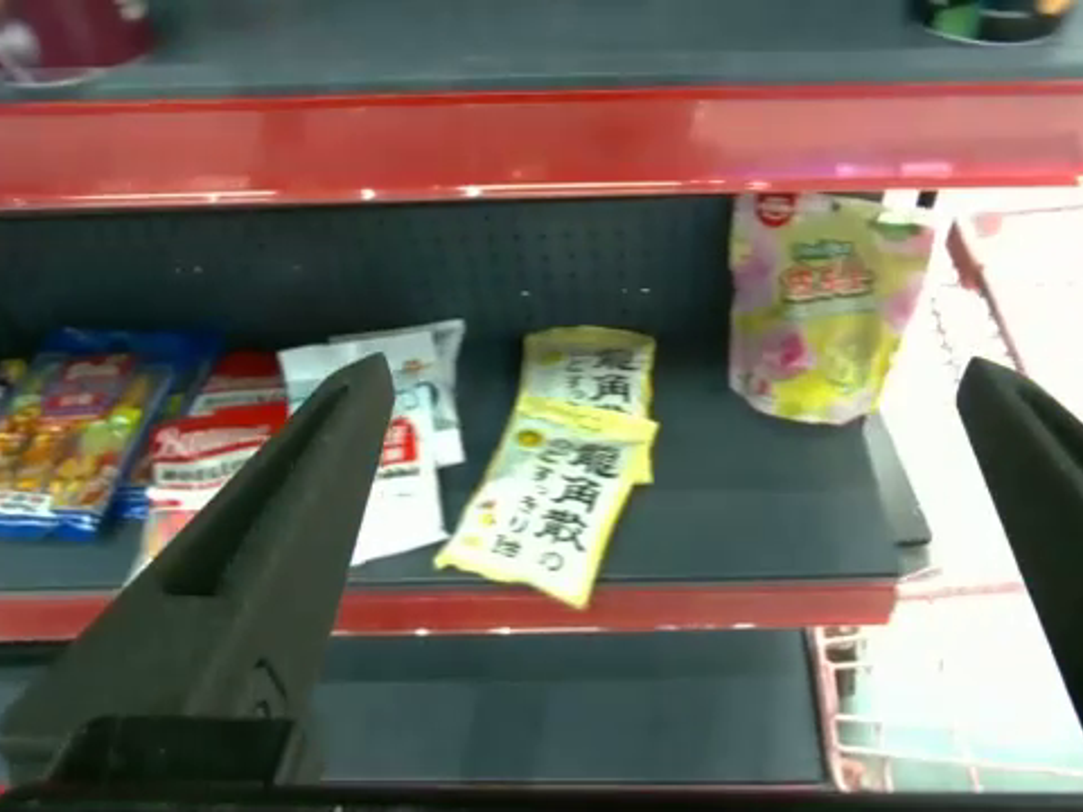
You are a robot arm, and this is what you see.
> Report the depth value at the yellow-green pouch. I need it in cm. Digits only.
64.5
> will need to grip the pale yellow packet, how wide is it
I need it in cm. Digits only.
12.2
> How long would a straight line from the pale yellow packet to the yellow-green pouch be? I need it in cm. Digits only.
25.6
